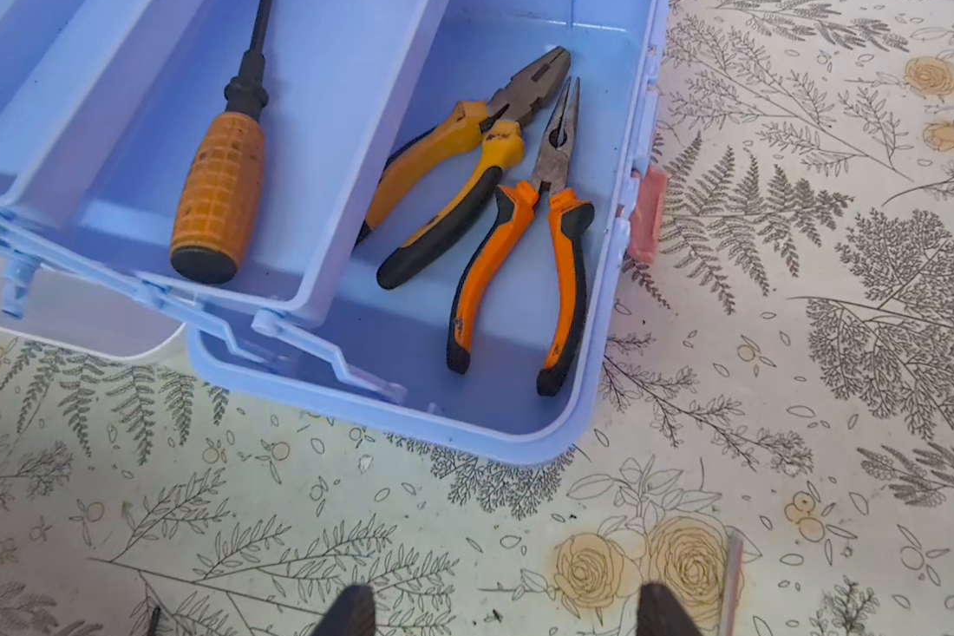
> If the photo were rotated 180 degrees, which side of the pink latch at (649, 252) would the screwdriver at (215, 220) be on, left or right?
right
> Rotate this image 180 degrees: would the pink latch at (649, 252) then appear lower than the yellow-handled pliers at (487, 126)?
no
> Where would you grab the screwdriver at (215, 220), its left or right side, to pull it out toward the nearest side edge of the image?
left
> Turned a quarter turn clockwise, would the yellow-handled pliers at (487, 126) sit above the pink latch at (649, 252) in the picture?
yes
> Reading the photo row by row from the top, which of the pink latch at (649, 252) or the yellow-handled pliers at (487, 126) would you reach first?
the yellow-handled pliers
